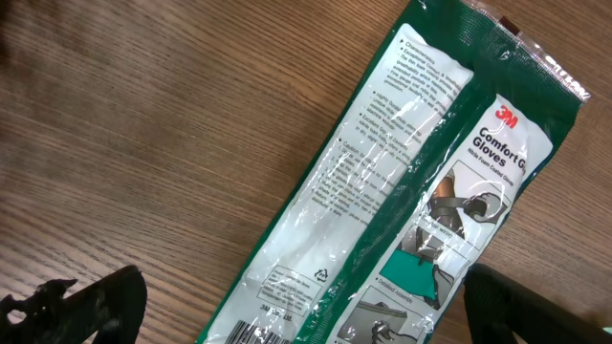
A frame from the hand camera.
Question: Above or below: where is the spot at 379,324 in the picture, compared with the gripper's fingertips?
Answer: below

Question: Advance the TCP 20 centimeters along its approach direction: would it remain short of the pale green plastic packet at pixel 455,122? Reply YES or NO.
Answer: NO

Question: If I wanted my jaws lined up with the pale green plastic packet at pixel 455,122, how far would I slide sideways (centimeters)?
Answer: 9 centimeters to the right

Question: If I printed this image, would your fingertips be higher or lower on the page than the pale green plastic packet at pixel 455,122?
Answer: lower

